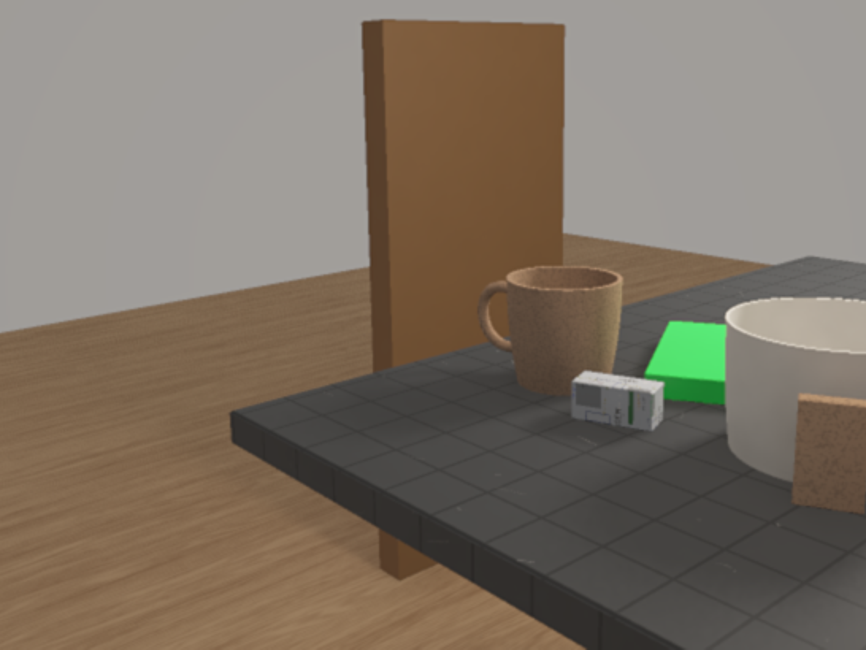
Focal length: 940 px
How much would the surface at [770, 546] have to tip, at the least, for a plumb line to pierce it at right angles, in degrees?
0
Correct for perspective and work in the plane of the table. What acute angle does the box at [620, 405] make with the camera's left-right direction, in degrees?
30
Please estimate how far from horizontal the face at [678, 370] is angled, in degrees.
2
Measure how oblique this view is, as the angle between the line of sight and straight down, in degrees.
75
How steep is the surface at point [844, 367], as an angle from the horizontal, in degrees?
89
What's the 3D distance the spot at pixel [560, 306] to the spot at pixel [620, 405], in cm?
10
